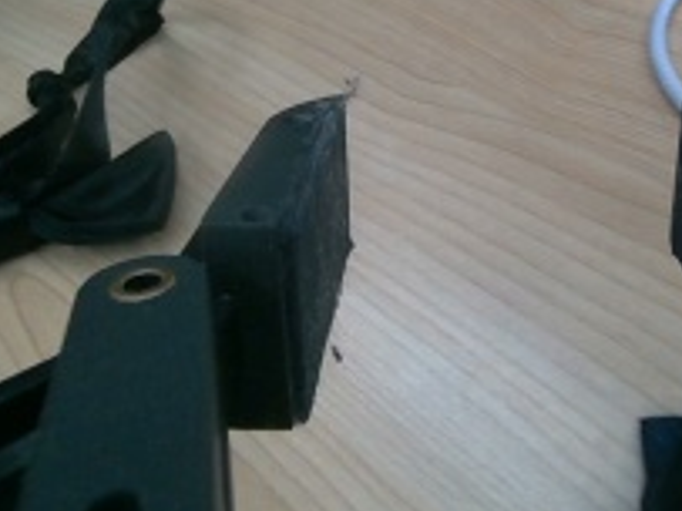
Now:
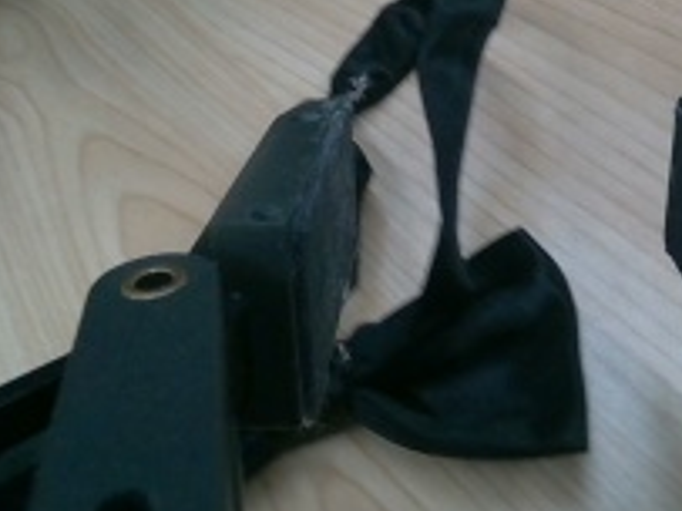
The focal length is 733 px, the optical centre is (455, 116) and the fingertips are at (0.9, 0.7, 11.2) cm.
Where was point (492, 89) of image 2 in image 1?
[174, 58]
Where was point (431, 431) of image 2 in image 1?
[78, 231]
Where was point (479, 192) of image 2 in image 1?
[145, 113]
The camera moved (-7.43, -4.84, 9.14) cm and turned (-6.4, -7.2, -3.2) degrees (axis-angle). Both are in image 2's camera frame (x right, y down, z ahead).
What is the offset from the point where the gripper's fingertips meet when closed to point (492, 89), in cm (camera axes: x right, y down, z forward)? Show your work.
Match in image 1: (174, 58)
Lens distortion: small
Corrected for the turn = (174, 58) rotated by (6.4, 7.2, 3.2) degrees = (278, -34)
Disparity in x = 278 - 492 = -214 px
Pixels from centre = 278 - 455 = -177 px
Depth = (focal length · move right - pixels from centre · move ahead) / disparity = (733 · (-7.43) - (-177) · 9.14) / (-214) = (-5446.19 - (-1617.78)) / (-214) = -3828.41 / (-214) = 17.9 cm
Right of the camera = (x - centre x) · depth / focal length = (492 - 455) · 17.9 / 733 = 0.9 cm
Down from the camera = (y - centre y) · depth / focal length = (89 - 116) · 17.9 / 733 = -0.7 cm
From the fingertips = (right, down, depth) - fingertips = (0.9, -0.7, 17.9) - (0.9, 0.7, 11.2) = (0.0, -1.4, 6.7) cm
Would the fingertips close on that exact spot? no
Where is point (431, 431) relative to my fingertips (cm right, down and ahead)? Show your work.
Match in image 1: (78, 231)
Lens distortion: small
Corrected for the turn = (78, 231) rotated by (6.4, 7.2, 3.2) degrees = (188, 127)
Disparity in y = 127 - 431 = -304 px
Pixels from centre = 127 - 116 = 11 px
Depth = (focal length · move down - pixels from centre · move ahead) / disparity = (733 · (-4.84) - 11 · 9.14) / (-304) = (-3547.72 - 100.54) / (-304) = -3648.26 / (-304) = 12.0 cm
Right of the camera = (x - centre x) · depth / focal length = (431 - 455) · 12.0 / 733 = -0.4 cm
Down from the camera = (y - centre y) · depth / focal length = (431 - 116) · 12.0 / 733 = 5.2 cm
From the fingertips = (right, down, depth) - fingertips = (-0.4, 5.2, 12.0) - (0.9, 0.7, 11.2) = (-1.3, 4.5, 0.8) cm
Would the fingertips close on that exact spot? no
